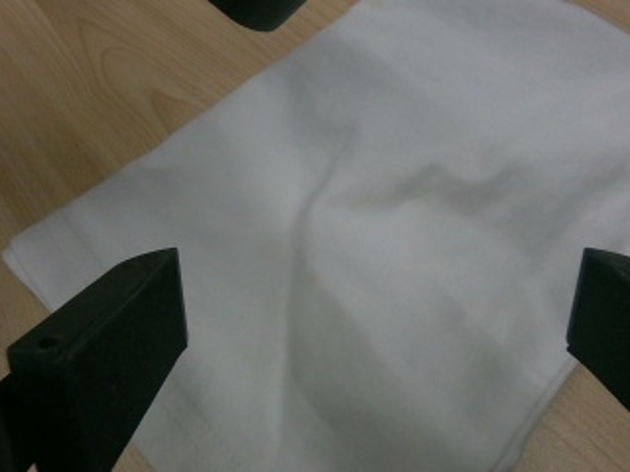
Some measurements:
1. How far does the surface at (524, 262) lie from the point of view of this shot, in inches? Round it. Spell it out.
Six inches
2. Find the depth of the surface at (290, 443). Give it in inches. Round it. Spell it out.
Five inches
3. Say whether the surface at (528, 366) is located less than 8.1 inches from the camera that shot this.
Yep
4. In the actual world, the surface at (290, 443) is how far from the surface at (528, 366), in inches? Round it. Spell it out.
Three inches
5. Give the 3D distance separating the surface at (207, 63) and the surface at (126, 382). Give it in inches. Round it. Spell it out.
Seven inches
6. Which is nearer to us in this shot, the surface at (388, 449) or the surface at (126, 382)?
The surface at (126, 382)
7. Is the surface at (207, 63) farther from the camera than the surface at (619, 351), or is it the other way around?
The surface at (207, 63)
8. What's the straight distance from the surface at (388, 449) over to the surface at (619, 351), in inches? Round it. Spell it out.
Three inches
